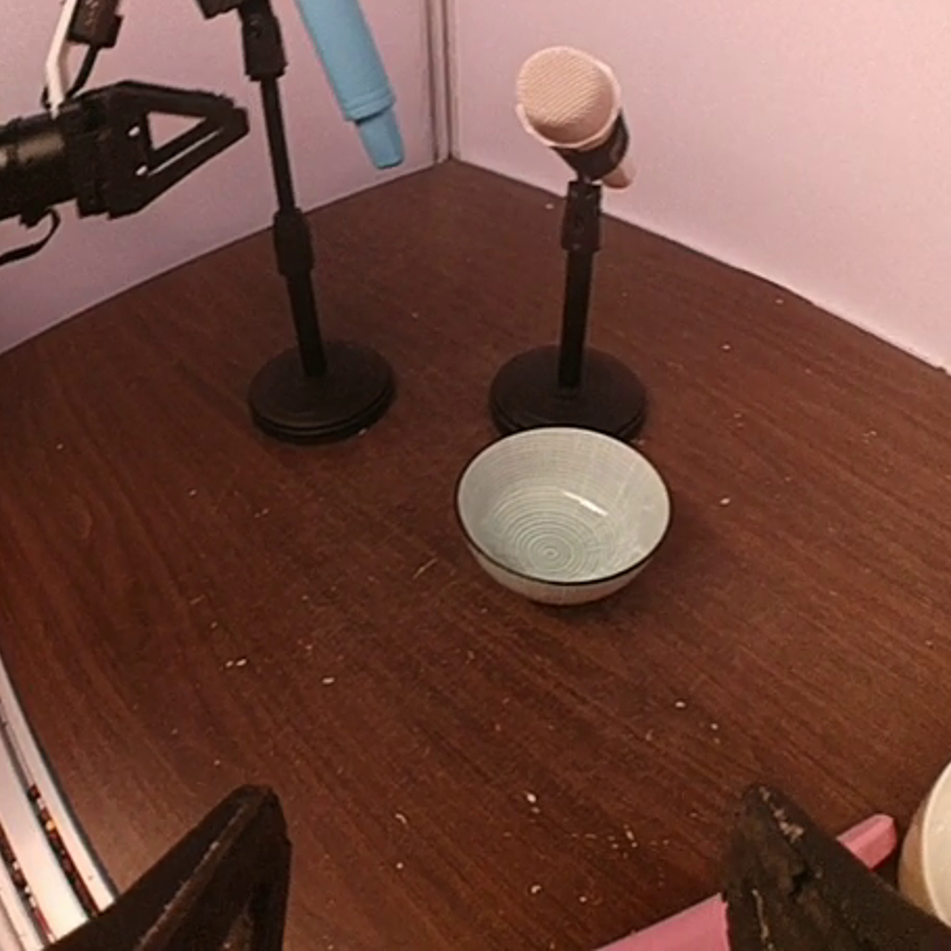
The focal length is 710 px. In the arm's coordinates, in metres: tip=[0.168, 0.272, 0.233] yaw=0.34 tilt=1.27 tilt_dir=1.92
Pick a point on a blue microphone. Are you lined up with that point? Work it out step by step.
Blue microphone: at (328, 3)
Going straight down, the gripper lands: below the image
Error right in the image ≈ -0.085 m
Error up in the image ≈ 0.353 m
Image right, in the arm's axes = (cos(yaw), sin(yaw)) = (cos(0.34), sin(0.34)) = (0.943, 0.333)
Image up, in the arm's axes = (-sin(yaw), cos(yaw)) = (-0.333, 0.943)
Move = error right × image right + error up × image up = -0.085 × (0.943, 0.333) + 0.353 × (-0.333, 0.943) = (-0.198, 0.305) m
New position = tip + move = (0.168, 0.272) + (-0.198, 0.305) = (-0.030, 0.577) m
Distance to move = √((-0.198)² + 0.305²) = 0.364 m
Lined up (within 0.02 m)? 0.364 ≥ 0.02, so no
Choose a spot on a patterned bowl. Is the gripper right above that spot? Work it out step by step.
Patterned bowl: at (559, 507)
Going straight down, the gripper lands: below the image
Error right in the image ≈ 0.031 m
Error up in the image ≈ 0.251 m
Image right, in the arm's axes = (cos(yaw), sin(yaw)) = (cos(0.34), sin(0.34)) = (0.943, 0.333)
Image up, in the arm's axes = (-sin(yaw), cos(yaw)) = (-0.333, 0.943)
Move = error right × image right + error up × image up = 0.031 × (0.943, 0.333) + 0.251 × (-0.333, 0.943) = (-0.054, 0.247) m
New position = tip + move = (0.168, 0.272) + (-0.054, 0.247) = (0.114, 0.519) m
Distance to move = √((-0.054)² + 0.247²) = 0.253 m
Lined up (within 0.02 m)? 0.253 ≥ 0.02, so no
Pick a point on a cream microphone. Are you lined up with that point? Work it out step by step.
Cream microphone: at (570, 96)
Going straight down, the gripper lands: below the image
Error right in the image ≈ 0.034 m
Error up in the image ≈ 0.294 m
Image right, in the arm's axes = (cos(yaw), sin(yaw)) = (cos(0.34), sin(0.34)) = (0.943, 0.333)
Image up, in the arm's axes = (-sin(yaw), cos(yaw)) = (-0.333, 0.943)
Move = error right × image right + error up × image up = 0.034 × (0.943, 0.333) + 0.294 × (-0.333, 0.943) = (-0.066, 0.289) m
New position = tip + move = (0.168, 0.272) + (-0.066, 0.289) = (0.102, 0.561) m
Distance to move = √((-0.066)² + 0.289²) = 0.296 m
Lined up (within 0.02 m)? 0.296 ≥ 0.02, so no
